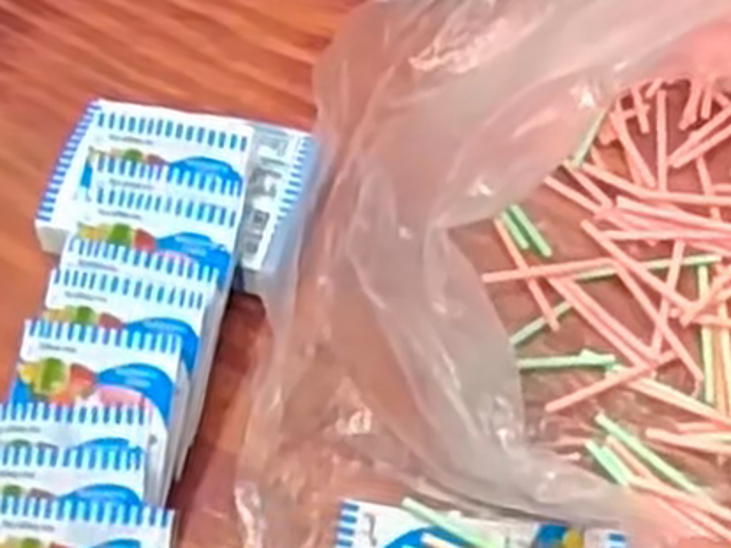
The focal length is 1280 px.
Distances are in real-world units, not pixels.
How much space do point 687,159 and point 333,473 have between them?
0.207 metres

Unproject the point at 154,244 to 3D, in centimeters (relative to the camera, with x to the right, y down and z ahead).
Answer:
(-8.2, -1.2, 50.3)

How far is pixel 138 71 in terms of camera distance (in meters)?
0.606

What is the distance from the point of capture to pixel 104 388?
1.555ft

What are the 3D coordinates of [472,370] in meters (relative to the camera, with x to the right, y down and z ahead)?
(0.036, 0.033, 0.436)

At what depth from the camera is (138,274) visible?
0.496 metres

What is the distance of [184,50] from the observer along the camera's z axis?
2.013 feet

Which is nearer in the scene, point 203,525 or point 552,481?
point 552,481

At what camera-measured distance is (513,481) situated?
0.434m

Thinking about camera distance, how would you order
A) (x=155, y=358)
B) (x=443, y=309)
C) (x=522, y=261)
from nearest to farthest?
(x=443, y=309), (x=155, y=358), (x=522, y=261)

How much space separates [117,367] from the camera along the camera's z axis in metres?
0.476

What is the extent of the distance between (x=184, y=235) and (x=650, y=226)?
0.628 ft

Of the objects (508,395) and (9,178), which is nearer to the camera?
(508,395)

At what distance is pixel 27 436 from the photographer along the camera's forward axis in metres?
0.468

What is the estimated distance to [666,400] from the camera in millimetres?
489

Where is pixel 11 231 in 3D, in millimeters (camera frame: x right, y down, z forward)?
(-152, -18, 558)

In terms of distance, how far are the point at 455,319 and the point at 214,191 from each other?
12.8 cm

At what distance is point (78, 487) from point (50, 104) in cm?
21.5

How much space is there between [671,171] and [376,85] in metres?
0.139

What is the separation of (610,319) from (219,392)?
0.513ft

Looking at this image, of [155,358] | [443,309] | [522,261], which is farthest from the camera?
[522,261]

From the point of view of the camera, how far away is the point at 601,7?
44.8 cm
